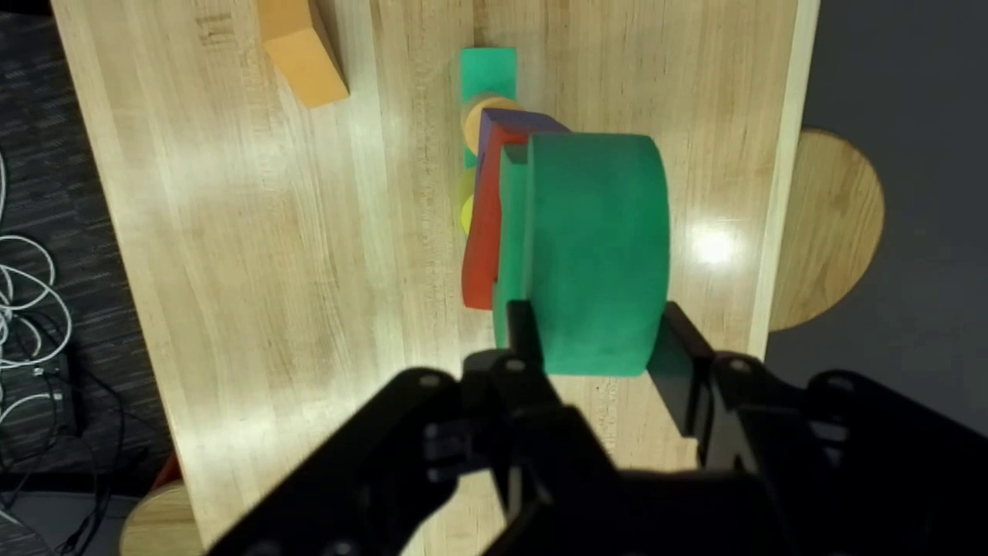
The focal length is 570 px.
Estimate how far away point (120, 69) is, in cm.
44.9
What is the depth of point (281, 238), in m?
0.508
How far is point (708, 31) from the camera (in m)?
0.484
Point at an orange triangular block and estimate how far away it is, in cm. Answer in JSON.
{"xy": [303, 57], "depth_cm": 42.1}
